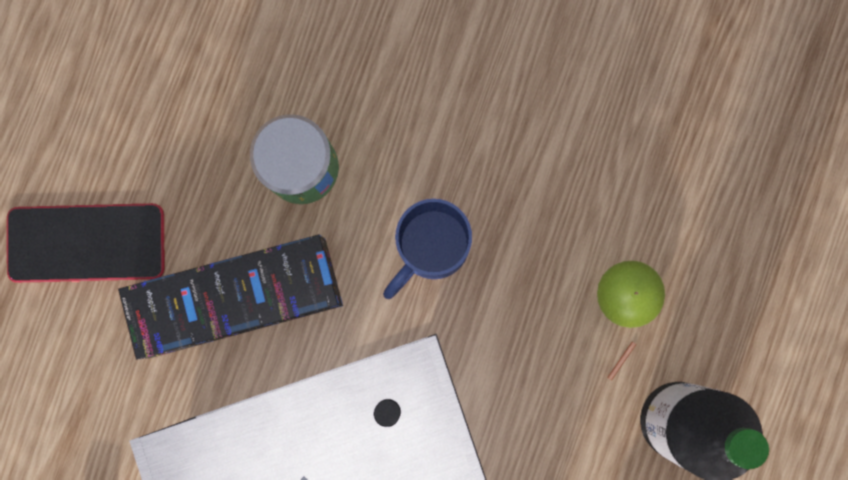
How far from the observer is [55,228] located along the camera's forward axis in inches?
51.78

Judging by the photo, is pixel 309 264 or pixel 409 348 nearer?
pixel 409 348

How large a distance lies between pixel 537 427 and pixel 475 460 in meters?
0.260

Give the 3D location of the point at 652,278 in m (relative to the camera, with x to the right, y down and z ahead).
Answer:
(0.217, 0.037, 1.260)

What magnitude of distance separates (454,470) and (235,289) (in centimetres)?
31.0

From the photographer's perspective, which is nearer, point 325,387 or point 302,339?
point 325,387

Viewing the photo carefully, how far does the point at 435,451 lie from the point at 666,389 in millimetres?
300

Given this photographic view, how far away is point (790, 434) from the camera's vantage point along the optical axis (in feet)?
4.268

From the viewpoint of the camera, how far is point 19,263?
1314 mm

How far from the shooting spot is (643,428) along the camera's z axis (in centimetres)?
128.5

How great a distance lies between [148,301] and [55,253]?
0.132 metres

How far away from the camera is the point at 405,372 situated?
1061 mm

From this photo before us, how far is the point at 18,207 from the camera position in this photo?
1.318m

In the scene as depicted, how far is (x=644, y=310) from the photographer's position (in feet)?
4.117

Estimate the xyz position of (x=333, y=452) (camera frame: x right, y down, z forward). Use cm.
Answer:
(-7.2, 16.9, 105.7)

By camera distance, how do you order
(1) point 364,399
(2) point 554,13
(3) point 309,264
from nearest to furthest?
(1) point 364,399 → (3) point 309,264 → (2) point 554,13

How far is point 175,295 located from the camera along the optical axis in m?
1.248
